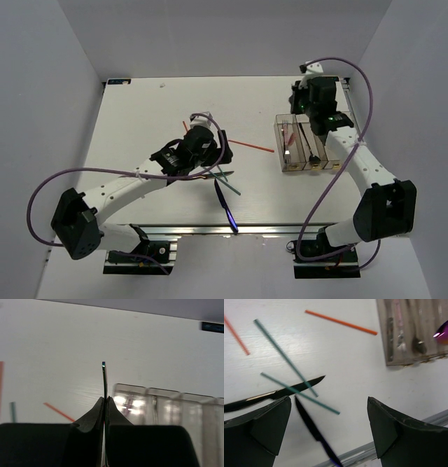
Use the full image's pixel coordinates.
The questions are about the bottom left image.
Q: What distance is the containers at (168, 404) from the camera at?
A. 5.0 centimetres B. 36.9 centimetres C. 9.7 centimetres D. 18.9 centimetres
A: B. 36.9 centimetres
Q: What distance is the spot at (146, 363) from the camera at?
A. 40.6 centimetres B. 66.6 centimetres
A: A. 40.6 centimetres
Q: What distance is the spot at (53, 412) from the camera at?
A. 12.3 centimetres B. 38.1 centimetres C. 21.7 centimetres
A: B. 38.1 centimetres
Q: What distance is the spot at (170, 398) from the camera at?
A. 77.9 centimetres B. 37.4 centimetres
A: B. 37.4 centimetres
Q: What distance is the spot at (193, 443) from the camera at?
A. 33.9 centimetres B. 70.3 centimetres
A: A. 33.9 centimetres
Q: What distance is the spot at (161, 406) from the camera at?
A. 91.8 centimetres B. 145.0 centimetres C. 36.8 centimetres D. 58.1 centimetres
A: C. 36.8 centimetres
